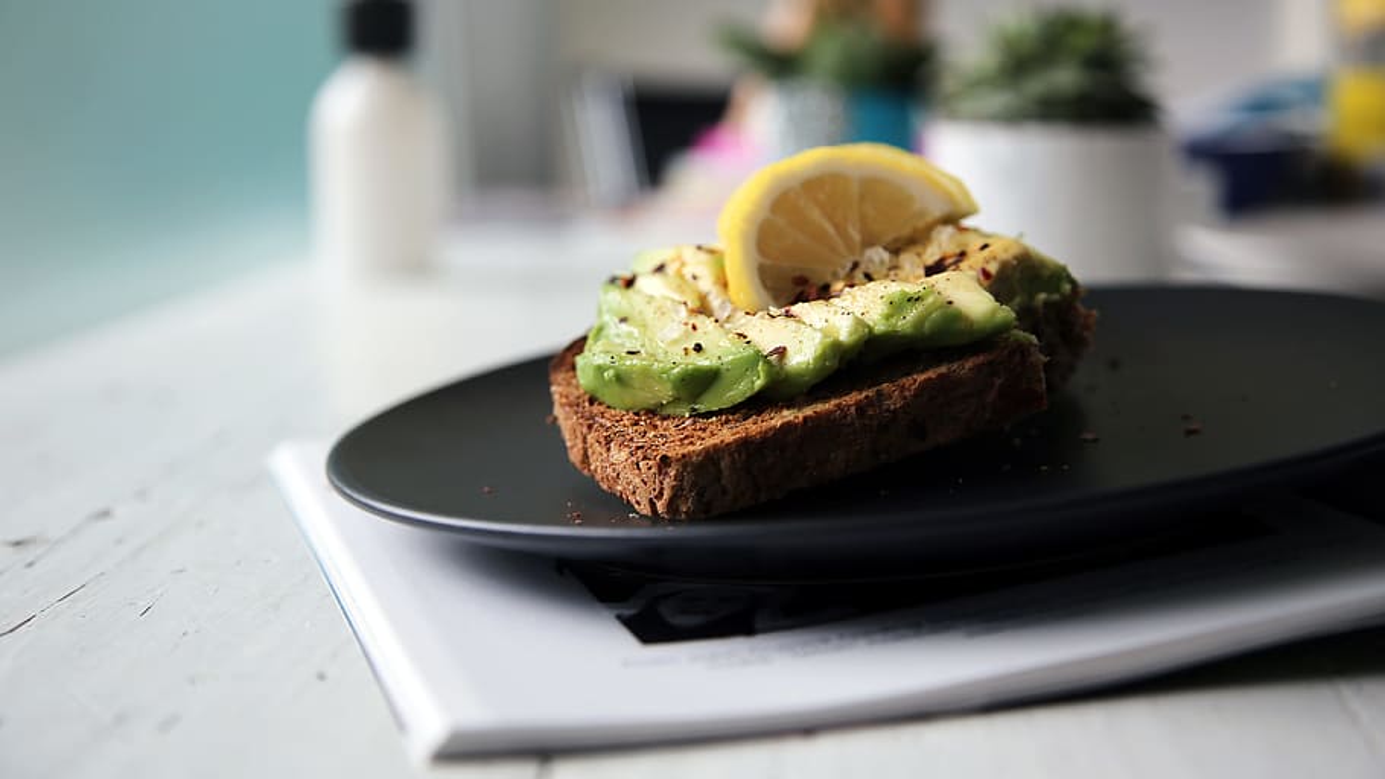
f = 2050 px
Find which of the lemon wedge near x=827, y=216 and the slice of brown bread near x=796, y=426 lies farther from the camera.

The lemon wedge.

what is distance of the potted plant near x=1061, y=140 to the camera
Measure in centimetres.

77.4 cm.

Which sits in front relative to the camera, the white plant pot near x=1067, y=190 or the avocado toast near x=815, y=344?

The avocado toast.

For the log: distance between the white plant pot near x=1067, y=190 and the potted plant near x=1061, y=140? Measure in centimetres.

1.9 cm.

